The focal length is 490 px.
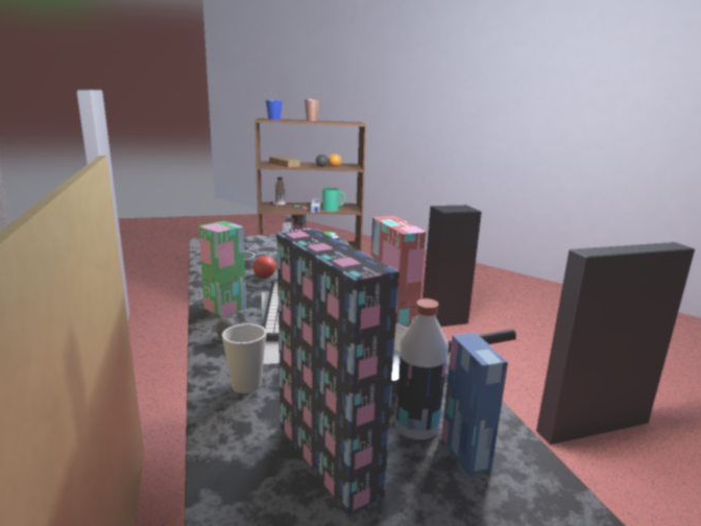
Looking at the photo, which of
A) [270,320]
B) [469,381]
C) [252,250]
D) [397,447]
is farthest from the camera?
[252,250]

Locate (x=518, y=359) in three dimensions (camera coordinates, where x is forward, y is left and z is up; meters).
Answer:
(2.597, -0.898, -0.515)

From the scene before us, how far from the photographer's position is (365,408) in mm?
557

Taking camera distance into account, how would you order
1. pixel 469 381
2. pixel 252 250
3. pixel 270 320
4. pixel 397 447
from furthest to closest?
pixel 252 250 → pixel 270 320 → pixel 397 447 → pixel 469 381

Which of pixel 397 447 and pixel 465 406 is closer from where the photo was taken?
pixel 465 406

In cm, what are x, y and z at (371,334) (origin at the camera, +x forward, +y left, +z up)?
(52.9, -2.3, -7.7)

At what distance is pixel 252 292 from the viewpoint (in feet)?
4.066

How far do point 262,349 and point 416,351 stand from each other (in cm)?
27.2

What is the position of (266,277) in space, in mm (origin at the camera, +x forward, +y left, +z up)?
(1322, 221, -38)

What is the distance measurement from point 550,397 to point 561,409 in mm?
61

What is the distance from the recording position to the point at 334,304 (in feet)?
1.774

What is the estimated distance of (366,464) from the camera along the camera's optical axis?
1.923 feet

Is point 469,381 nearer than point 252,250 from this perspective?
Yes

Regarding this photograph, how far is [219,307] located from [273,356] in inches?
8.85

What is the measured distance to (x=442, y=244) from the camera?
9.042ft

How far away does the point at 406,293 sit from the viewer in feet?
3.502

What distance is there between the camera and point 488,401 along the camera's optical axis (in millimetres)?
625

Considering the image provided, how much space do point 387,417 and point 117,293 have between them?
48.17 inches

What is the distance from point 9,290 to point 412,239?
27.08 inches

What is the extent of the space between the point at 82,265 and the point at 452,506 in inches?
37.08

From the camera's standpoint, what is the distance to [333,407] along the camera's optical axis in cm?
58.1

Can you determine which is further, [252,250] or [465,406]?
[252,250]

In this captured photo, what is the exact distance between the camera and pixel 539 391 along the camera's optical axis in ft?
7.585
